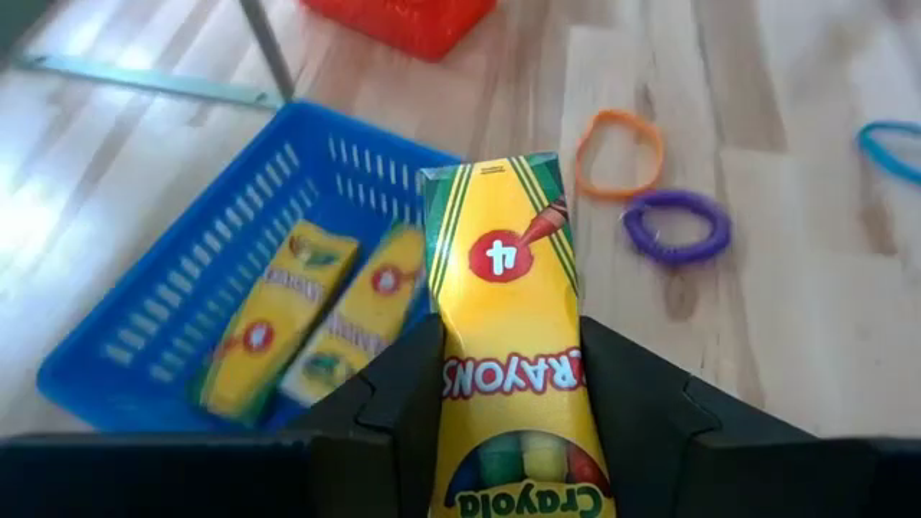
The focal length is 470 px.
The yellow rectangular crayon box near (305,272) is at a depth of 21.9 centimetres.
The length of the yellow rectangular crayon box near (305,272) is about 9.3 centimetres.
